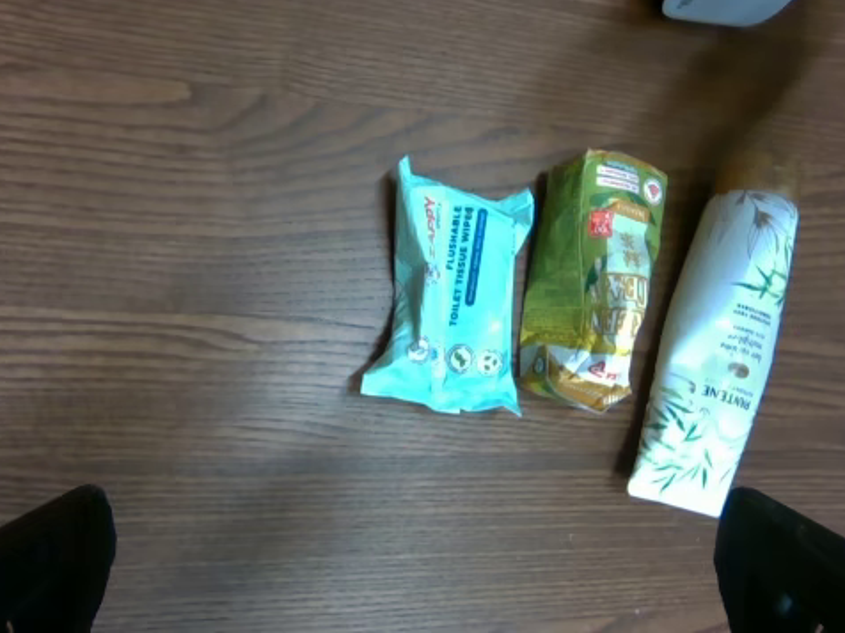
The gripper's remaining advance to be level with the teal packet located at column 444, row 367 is 6.8 inches.
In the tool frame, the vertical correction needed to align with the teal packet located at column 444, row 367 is 3.0 inches down.
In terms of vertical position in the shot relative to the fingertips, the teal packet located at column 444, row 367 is further up.
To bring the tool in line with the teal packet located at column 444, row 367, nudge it right.
